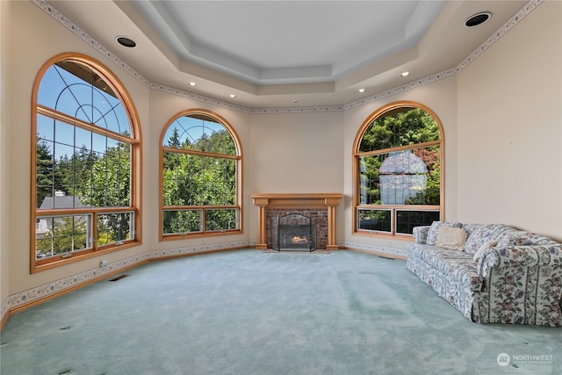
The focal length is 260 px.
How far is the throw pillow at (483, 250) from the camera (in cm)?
287.3
